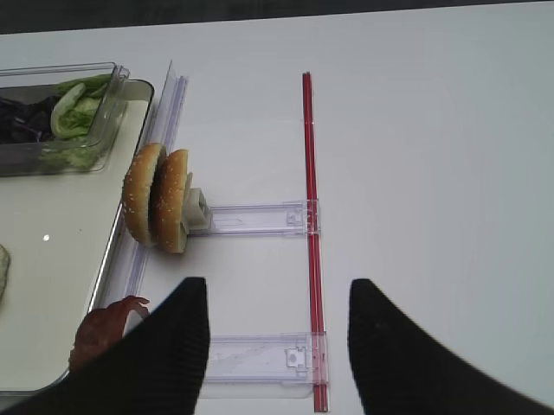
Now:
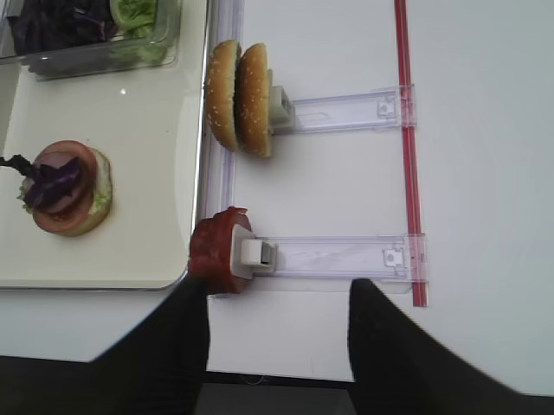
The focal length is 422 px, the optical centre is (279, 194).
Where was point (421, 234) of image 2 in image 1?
[323, 333]
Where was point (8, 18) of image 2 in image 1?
out of view
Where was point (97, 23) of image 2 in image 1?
[34, 132]
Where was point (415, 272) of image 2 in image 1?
[317, 373]
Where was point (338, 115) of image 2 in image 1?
[252, 222]
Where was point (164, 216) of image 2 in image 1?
[57, 314]
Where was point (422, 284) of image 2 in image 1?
[323, 385]
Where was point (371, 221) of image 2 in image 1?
[276, 321]
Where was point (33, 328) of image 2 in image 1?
out of view
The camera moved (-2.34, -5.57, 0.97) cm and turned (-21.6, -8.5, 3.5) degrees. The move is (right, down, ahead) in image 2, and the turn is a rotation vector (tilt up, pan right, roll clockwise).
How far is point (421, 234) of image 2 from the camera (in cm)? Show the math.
Match in image 1: (323, 333)
Lens distortion: small
Corrected for the turn = (323, 333) rotated by (21.6, 8.5, -3.5) degrees = (388, 166)
Shift in y = 166 - 234 = -68 px
Pixels from centre = 166 - 194 = -28 px
Depth = (focal length * move down - pixels from centre * move ahead) / shift = (422 * (-5.57) - (-28) * 0.97) / (-68) = (-2350.54 - (-27.16)) / (-68) = -2323.38 / (-68) = 34.2 cm
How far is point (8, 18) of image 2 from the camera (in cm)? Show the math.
Match in image 1: out of view, so can't triangulate
Depth by eye: about 45.7 cm
